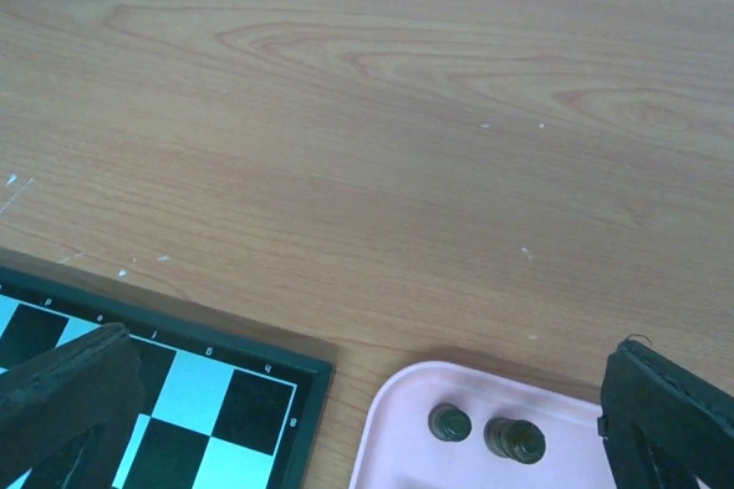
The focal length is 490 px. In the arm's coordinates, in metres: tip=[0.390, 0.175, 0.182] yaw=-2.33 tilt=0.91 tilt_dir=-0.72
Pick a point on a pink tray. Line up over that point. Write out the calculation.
Pink tray: pixel (399, 457)
Spot straight below the gripper: (390, 402)
Offset right in the picture ≈ 0.004 m
Offset up in the picture ≈ -0.025 m
Picture right, in the arm's axes = (cos(yaw), sin(yaw)) = (cos(-2.33), sin(-2.33)) = (-0.688, -0.725)
Picture up, in the arm's axes = (-sin(yaw), cos(yaw)) = (0.725, -0.688)
Move = offset right * picture right + offset up * picture up = 0.004 * (-0.688, -0.725) + (-0.025) * (0.725, -0.688) = (-0.021, 0.014) m
New position = tip + move = (0.390, 0.175) + (-0.021, 0.014) = (0.369, 0.189) m
Distance to move = sqrt((-0.021)^2 + 0.014^2) = 0.025 m
Lined up to begin with (within 0.02 m)? 0.025 >= 0.02, so no
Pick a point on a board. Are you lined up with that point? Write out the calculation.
Board: pixel (232, 408)
Spot straight below the gripper: (390, 402)
Offset right in the picture ≈ -0.076 m
Offset up in the picture ≈ -0.004 m
Picture right, in the arm's axes = (cos(yaw), sin(yaw)) = (cos(-2.33), sin(-2.33)) = (-0.688, -0.725)
Picture up, in the arm's axes = (-sin(yaw), cos(yaw)) = (0.725, -0.688)
Move = offset right * picture right + offset up * picture up = -0.076 * (-0.688, -0.725) + (-0.004) * (0.725, -0.688) = (0.049, 0.058) m
New position = tip + move = (0.390, 0.175) + (0.049, 0.058) = (0.439, 0.233) m
Distance to move = sqrt(0.049^2 + 0.058^2) = 0.076 m
Lined up (within 0.02 m)? 0.076 >= 0.02, so no
